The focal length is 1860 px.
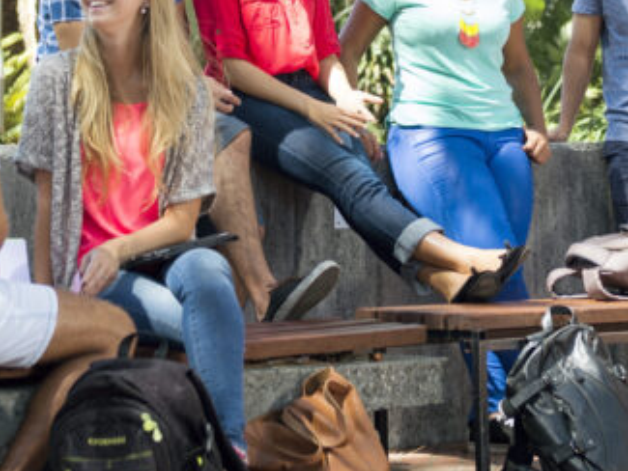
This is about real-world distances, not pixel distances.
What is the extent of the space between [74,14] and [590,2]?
8.09 feet

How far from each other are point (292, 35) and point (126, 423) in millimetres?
2275

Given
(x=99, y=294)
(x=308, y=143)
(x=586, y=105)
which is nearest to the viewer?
(x=99, y=294)

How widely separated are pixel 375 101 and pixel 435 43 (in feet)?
1.50

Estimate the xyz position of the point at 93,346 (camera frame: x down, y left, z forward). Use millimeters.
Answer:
(313, 617, 5423)

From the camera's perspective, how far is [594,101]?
24.6 meters

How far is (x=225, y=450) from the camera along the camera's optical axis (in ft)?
16.9

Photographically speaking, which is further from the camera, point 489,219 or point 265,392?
point 489,219

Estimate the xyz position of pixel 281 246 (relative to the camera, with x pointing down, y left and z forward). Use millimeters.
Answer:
(41, 127, 7462)

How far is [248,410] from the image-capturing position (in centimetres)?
578

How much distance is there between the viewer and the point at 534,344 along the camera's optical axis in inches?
244

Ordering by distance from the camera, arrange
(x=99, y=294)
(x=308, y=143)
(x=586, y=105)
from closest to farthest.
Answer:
(x=99, y=294) < (x=308, y=143) < (x=586, y=105)

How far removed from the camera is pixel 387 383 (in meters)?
6.13

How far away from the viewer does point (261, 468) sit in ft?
18.7

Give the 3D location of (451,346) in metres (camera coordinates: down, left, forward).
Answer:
(0.47, -0.58, 7.95)

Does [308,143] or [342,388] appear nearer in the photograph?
[342,388]

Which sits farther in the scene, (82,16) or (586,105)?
(586,105)

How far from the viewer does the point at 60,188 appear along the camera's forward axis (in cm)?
580

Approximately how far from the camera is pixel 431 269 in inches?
263

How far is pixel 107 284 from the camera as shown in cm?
565

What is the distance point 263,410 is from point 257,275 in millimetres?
653

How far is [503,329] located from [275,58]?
4.43 ft

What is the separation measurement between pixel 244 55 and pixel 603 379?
1.82 meters
